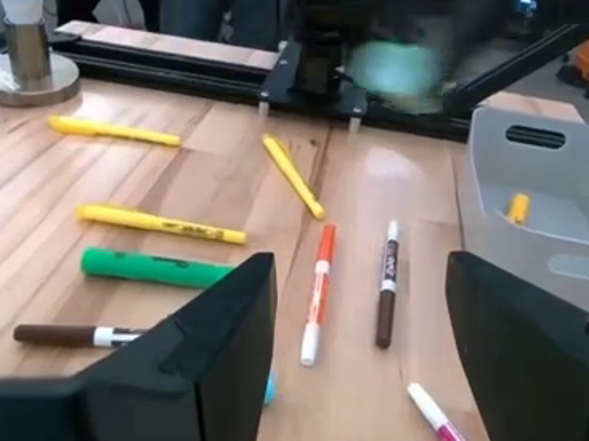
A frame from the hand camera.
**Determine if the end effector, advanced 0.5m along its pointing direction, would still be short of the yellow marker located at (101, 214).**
no

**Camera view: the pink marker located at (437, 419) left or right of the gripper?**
The pink marker located at (437, 419)? right.

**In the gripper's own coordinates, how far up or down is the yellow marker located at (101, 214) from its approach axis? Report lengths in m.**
Move 0.105m down.

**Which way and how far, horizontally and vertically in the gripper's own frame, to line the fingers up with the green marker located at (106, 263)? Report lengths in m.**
Shift 0.160m left and 0.118m down.

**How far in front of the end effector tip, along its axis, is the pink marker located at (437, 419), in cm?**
Estimated 14.2cm.

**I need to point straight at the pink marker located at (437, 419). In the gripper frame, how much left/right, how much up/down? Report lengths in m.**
You'd move 0.058m right and 0.173m down.

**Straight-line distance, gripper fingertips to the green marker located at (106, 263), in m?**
roughly 0.303m

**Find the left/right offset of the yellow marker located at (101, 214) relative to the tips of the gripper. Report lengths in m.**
That's 0.185m left.

